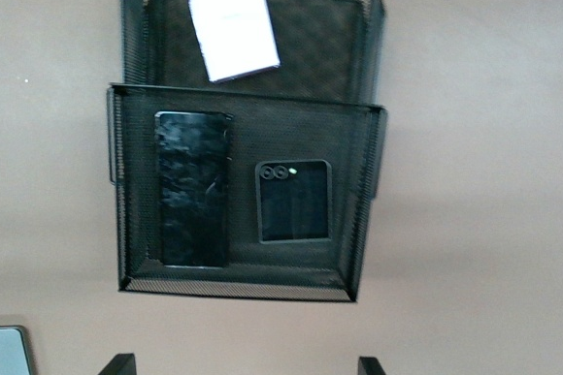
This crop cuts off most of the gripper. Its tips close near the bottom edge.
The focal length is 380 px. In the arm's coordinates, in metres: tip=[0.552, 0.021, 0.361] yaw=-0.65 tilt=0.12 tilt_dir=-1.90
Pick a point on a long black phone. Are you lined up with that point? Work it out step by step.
Long black phone: pixel (191, 140)
Where the gripper would land: (254, 213)
Offset right in the picture ≈ -0.057 m
Offset up in the picture ≈ 0.098 m
Picture right, in the arm's axes = (cos(yaw), sin(yaw)) = (cos(-0.65), sin(-0.65)) = (0.796, -0.605)
Picture up, in the arm's axes = (-sin(yaw), cos(yaw)) = (0.605, 0.796)
Move = offset right × picture right + offset up × picture up = -0.057 × (0.796, -0.605) + 0.098 × (0.605, 0.796) = (0.014, 0.112) m
Target = tip + move = (0.552, 0.021) + (0.014, 0.112) = (0.566, 0.133) m
Length of the move = √(0.014² + 0.112²) = 0.113 m
Lined up (within 0.02 m)? 0.113 ≥ 0.02, so no
